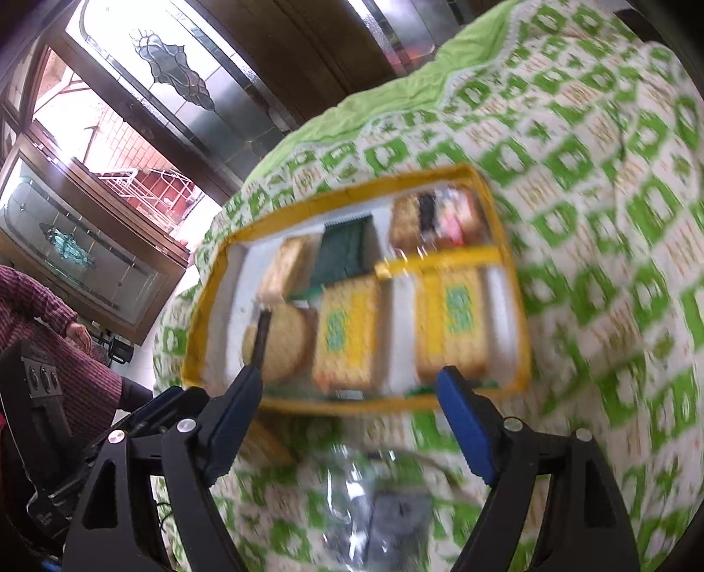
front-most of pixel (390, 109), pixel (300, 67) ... pixel (390, 109)
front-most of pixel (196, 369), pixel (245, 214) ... pixel (196, 369)
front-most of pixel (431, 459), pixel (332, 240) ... pixel (431, 459)
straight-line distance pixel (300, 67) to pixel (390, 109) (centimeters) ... 62
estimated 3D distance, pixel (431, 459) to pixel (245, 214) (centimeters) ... 37
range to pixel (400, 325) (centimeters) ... 20
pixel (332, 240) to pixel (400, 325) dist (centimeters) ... 10
